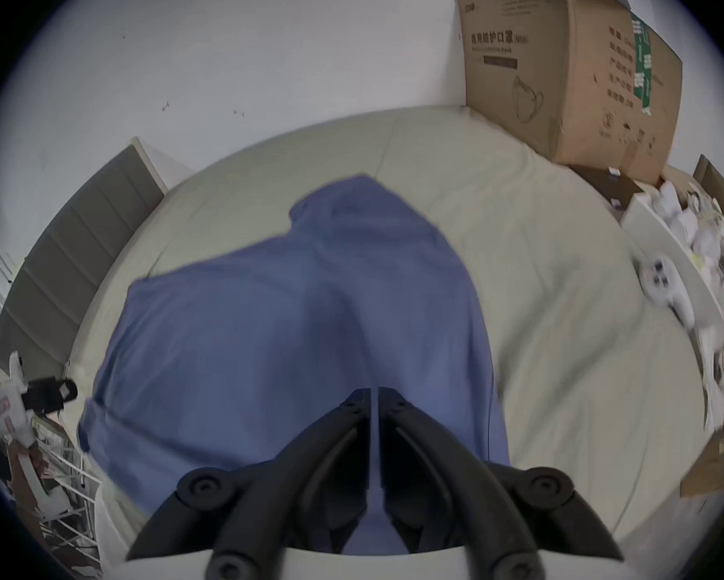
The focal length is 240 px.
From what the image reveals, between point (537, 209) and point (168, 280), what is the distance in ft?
2.069

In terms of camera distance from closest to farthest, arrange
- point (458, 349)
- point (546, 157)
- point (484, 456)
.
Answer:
point (484, 456), point (458, 349), point (546, 157)

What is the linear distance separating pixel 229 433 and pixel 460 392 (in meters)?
0.205

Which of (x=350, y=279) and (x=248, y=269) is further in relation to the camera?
(x=248, y=269)

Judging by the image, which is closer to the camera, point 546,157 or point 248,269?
point 248,269

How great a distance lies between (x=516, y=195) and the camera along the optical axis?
0.298m

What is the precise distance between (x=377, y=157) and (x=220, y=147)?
861mm

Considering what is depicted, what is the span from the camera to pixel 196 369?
219mm

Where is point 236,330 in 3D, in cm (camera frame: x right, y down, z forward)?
(-14.1, 4.5, 24.2)

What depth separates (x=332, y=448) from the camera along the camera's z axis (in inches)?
2.50

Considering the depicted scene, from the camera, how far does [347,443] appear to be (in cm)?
6.8

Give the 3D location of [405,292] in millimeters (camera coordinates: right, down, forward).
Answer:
(41, 3, 223)

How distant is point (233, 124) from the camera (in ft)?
2.483

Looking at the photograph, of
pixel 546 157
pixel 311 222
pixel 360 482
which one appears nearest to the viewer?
pixel 360 482

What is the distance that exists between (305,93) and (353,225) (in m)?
0.811

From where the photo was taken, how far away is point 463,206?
11.80 inches

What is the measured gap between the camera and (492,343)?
0.608ft

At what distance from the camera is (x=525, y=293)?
0.204m

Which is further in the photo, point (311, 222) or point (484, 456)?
point (311, 222)

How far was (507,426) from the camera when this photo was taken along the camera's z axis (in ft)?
0.466

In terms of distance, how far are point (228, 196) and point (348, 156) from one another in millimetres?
311

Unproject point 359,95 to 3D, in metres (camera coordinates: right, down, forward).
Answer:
(-0.018, -0.747, 0.717)

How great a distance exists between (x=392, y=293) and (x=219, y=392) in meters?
0.201
